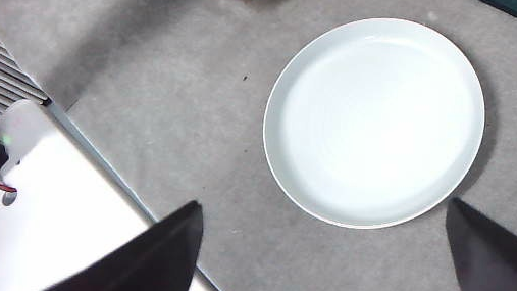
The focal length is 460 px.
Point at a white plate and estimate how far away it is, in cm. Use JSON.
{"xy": [374, 120], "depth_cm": 39.0}
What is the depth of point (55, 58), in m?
0.554
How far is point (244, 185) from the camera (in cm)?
40.9
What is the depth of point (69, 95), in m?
0.521
